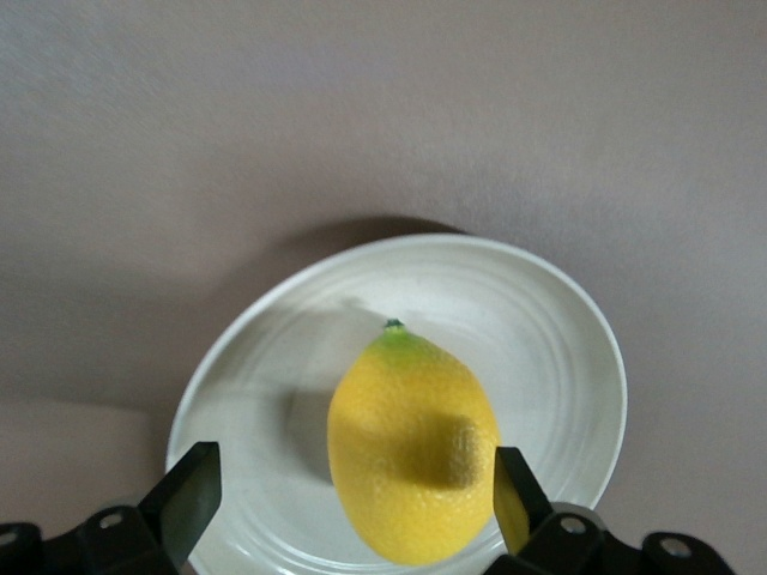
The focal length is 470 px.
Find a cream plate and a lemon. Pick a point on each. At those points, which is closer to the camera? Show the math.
Cream plate: pixel (551, 336), depth ≈ 20.4 cm
Lemon: pixel (411, 448), depth ≈ 14.9 cm
Compare the depths: 14.9 < 20.4
Closer to the camera: lemon
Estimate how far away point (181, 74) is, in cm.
15.5
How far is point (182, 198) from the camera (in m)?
0.167
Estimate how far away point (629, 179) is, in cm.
20.7
